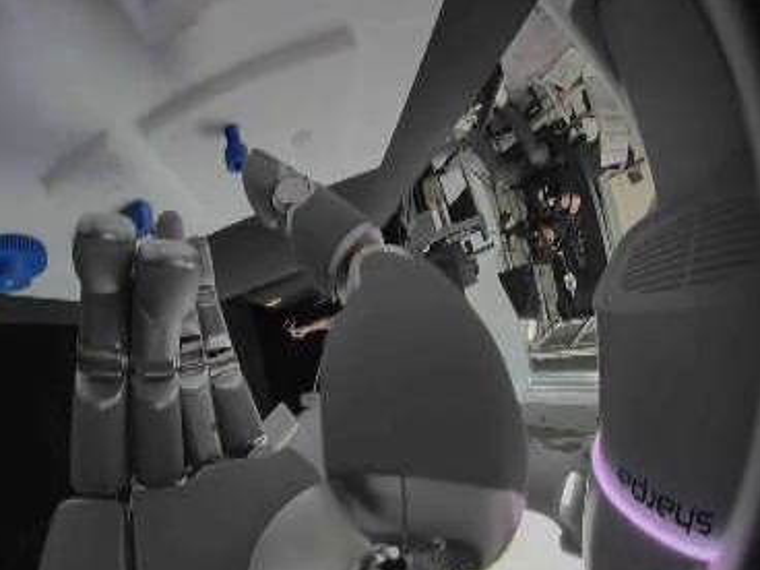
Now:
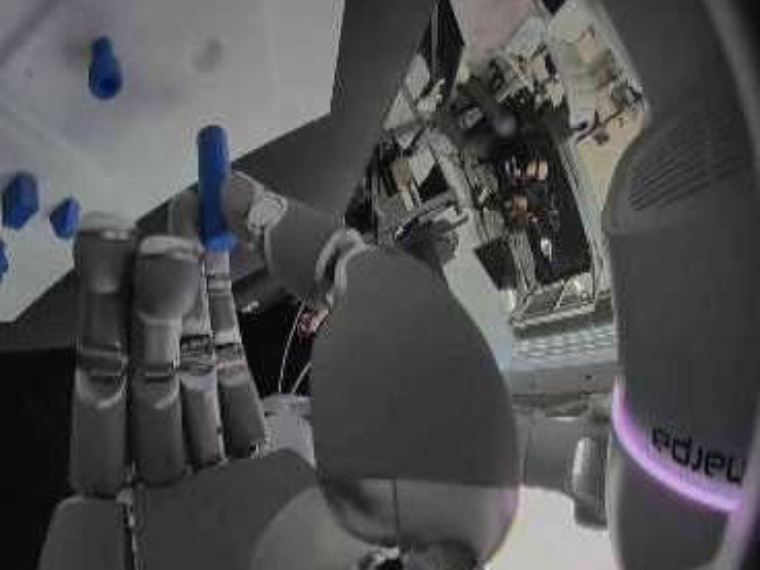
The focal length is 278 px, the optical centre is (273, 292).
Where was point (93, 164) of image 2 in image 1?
[194, 198]
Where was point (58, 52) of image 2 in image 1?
[194, 127]
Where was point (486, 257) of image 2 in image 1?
[510, 283]
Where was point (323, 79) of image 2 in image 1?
[380, 146]
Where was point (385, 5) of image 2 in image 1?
[437, 97]
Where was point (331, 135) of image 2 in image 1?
[378, 181]
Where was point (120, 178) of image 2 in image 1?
[210, 209]
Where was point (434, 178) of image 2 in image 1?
[465, 202]
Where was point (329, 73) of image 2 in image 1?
[385, 142]
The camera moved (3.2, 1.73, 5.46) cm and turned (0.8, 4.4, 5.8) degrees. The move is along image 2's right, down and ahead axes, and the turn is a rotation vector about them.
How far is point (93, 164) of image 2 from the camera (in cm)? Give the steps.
Same point in image 1: (194, 198)
Lens distortion: too large to triangulate
Depth ≈ 14.8 cm
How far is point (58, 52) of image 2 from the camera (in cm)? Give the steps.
Same point in image 1: (194, 127)
Lens distortion: too large to triangulate
Depth ≈ 7.9 cm
